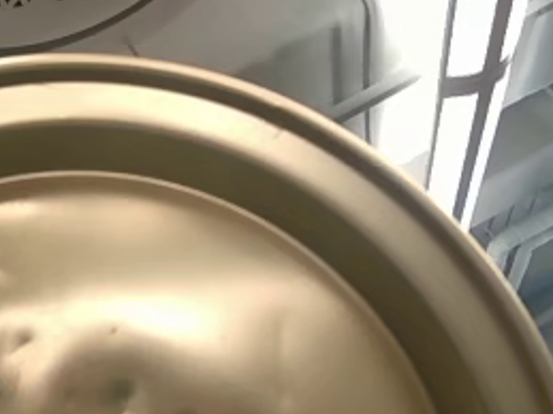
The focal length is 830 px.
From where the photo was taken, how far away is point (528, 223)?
4.953 metres

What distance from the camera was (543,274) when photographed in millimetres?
5538

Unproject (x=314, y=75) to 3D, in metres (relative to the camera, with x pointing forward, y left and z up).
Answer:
(2.426, -0.099, 0.368)

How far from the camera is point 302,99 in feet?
8.101

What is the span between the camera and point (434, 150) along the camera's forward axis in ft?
9.326

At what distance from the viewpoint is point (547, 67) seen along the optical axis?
306.7cm

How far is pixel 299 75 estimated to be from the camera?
239.7 cm

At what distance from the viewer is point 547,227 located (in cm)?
494.7

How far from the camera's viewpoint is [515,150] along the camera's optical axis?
454.5 centimetres
